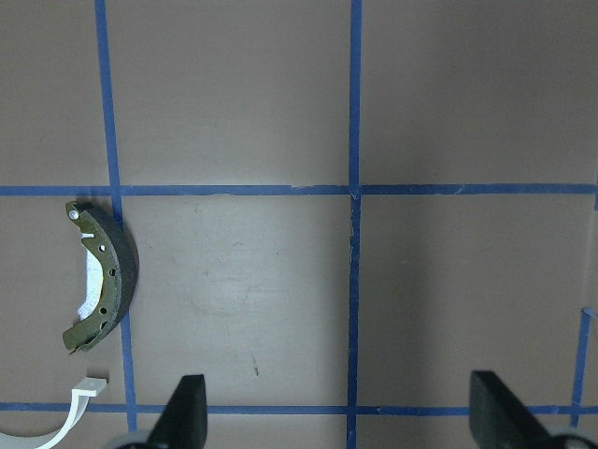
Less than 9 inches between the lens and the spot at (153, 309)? No.
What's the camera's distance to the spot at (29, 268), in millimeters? Around 450 millimeters.
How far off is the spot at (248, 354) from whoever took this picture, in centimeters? Around 46.2 centimeters.
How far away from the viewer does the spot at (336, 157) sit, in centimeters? Around 42.4 centimeters.
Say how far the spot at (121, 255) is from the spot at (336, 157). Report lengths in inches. Around 9.1 inches.
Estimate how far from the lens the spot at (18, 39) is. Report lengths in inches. Around 16.2 inches.
